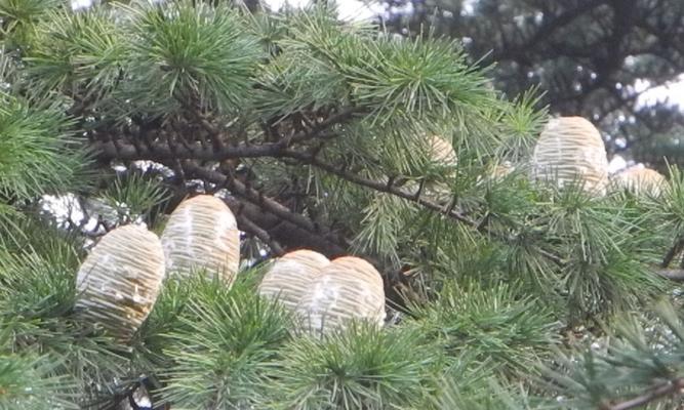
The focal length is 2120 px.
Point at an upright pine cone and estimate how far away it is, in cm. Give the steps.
Location: (121, 280)
Edges: (105, 328), (141, 227)
Size in pixels = sqrt((141 - 105)^2 + (328 - 227)^2) = 107 px
Physical size ≈ 8.7 cm
Distance = focal length * physical size / size in pixels = 2120 * 8.7 / 107 = 172.4 cm
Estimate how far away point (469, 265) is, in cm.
191.7
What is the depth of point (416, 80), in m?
1.859
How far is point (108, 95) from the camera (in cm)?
194.2
